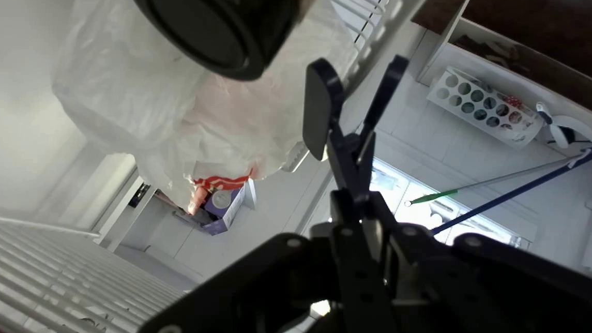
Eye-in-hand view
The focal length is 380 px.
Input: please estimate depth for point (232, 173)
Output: around 0.230 metres
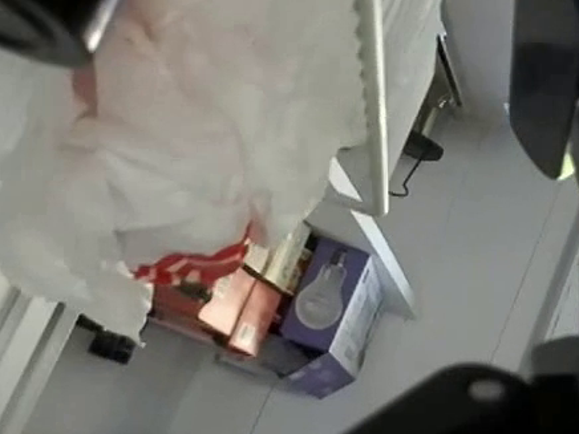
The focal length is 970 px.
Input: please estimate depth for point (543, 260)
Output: around 1.460 metres
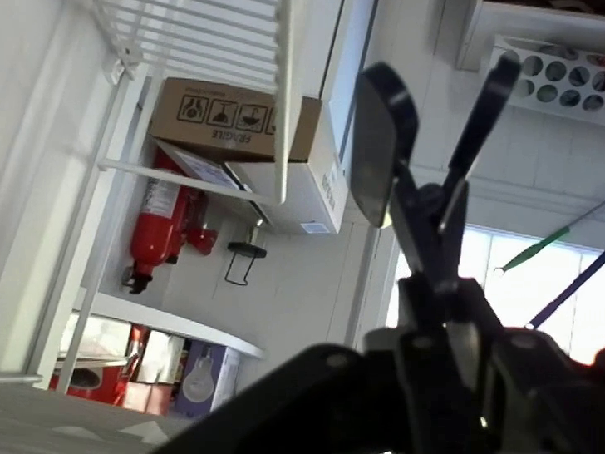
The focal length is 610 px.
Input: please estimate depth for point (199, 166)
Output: around 1.051 metres
